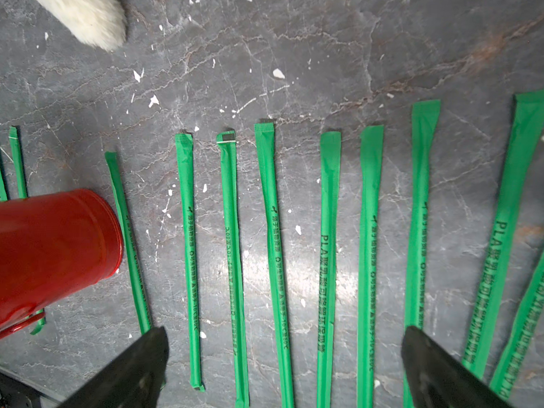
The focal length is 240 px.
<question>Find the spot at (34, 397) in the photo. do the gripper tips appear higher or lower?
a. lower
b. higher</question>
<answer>b. higher</answer>
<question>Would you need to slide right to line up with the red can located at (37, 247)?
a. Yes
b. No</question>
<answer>b. No</answer>
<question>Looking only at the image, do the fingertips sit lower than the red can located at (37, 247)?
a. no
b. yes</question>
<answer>b. yes</answer>
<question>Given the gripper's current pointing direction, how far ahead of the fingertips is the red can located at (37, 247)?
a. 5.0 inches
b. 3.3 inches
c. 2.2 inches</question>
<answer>b. 3.3 inches</answer>
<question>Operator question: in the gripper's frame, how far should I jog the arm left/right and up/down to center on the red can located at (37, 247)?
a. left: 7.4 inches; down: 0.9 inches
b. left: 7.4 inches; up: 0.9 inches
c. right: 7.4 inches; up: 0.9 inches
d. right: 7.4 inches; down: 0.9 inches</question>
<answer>a. left: 7.4 inches; down: 0.9 inches</answer>
